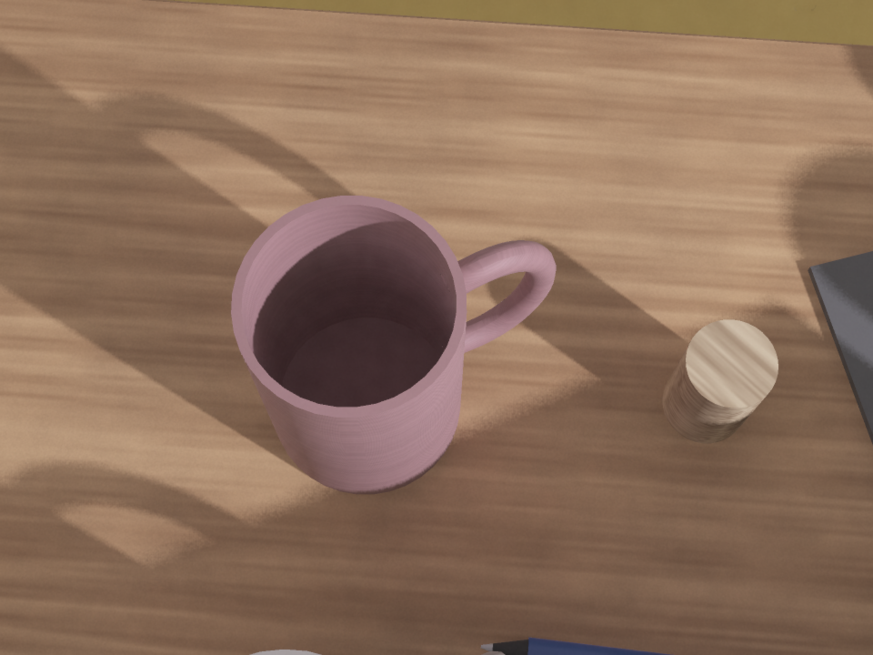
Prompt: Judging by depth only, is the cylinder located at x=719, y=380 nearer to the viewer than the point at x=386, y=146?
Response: yes

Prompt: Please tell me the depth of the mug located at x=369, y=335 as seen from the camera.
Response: roughly 500 millimetres

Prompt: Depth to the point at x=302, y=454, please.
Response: roughly 451 millimetres

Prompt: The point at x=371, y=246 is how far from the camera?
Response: roughly 435 millimetres

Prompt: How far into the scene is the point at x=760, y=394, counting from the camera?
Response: roughly 446 millimetres

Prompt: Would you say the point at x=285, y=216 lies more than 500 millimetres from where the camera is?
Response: no

